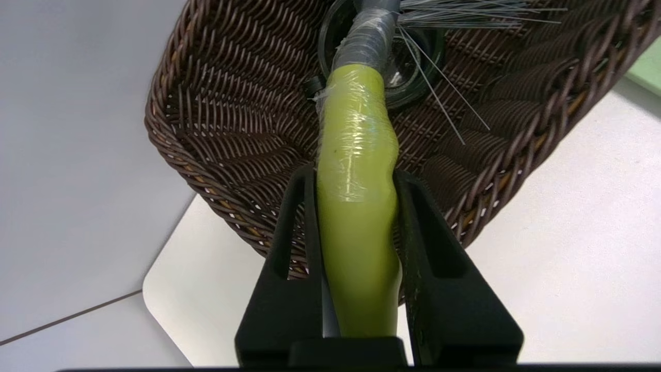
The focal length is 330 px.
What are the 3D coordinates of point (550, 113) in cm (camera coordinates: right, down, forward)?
(9.3, -3.1, 13.8)

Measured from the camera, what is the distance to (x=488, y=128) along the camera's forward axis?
183 mm

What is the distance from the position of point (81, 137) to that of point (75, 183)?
0.04 meters

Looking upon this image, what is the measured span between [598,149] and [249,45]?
9.58 inches

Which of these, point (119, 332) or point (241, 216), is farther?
point (119, 332)

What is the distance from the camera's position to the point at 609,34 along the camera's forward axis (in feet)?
0.43

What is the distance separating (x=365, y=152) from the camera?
112 mm

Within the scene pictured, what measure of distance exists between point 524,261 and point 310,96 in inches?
7.95

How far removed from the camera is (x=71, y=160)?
0.682 feet

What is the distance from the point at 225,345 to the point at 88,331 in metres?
0.13

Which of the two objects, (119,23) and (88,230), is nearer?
(119,23)

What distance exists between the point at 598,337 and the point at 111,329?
0.41m

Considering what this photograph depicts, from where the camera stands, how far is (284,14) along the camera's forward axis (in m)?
0.23

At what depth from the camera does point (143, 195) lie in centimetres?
28.2

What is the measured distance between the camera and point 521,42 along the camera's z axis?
0.22 metres

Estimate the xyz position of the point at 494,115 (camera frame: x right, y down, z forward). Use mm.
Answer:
(92, -40, 184)

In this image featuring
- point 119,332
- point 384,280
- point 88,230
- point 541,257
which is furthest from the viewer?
point 119,332

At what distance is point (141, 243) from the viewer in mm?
325

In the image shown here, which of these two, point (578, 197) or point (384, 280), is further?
point (578, 197)

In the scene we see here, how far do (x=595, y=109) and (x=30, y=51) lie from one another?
0.32m

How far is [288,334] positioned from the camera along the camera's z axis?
6.9 cm

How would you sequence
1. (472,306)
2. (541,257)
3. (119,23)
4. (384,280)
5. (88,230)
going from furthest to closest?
(88,230) → (541,257) → (119,23) → (384,280) → (472,306)

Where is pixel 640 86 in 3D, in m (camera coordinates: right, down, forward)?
(0.194, -0.063, 0.206)
